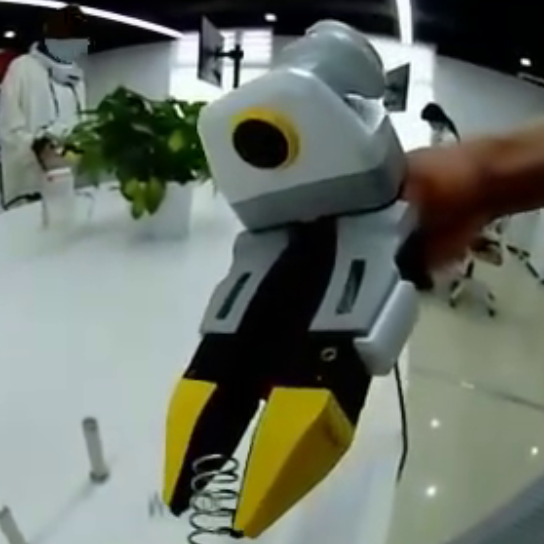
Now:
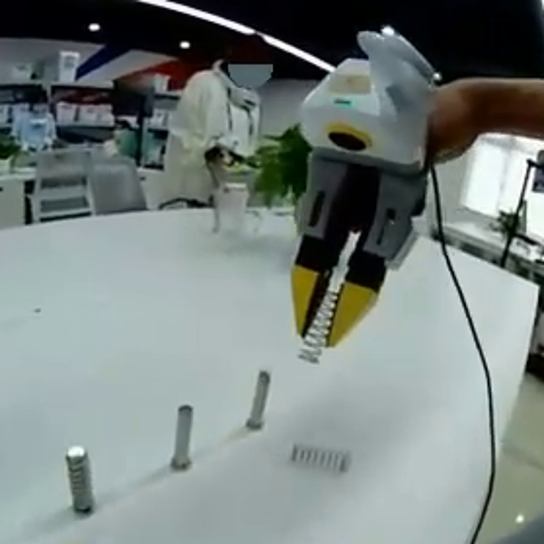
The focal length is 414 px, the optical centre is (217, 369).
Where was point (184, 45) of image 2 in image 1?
[9, 35]
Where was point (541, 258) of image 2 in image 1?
hidden
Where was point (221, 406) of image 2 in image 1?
[60, 459]
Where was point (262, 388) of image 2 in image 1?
[93, 437]
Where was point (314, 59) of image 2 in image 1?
[141, 22]
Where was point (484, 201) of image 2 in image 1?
hidden
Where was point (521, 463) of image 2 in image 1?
[426, 378]
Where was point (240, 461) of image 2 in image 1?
[93, 530]
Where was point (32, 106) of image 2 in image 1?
out of view
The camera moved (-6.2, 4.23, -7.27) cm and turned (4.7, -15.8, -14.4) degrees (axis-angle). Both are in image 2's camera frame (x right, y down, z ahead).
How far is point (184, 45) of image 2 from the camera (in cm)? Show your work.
Same point in image 1: (9, 35)
Lens distortion: too large to triangulate
Estimated depth ≈ 487.8 cm
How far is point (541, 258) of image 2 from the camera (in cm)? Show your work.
Same point in image 1: hidden, so can't triangulate
Estimated depth ≈ 245.7 cm
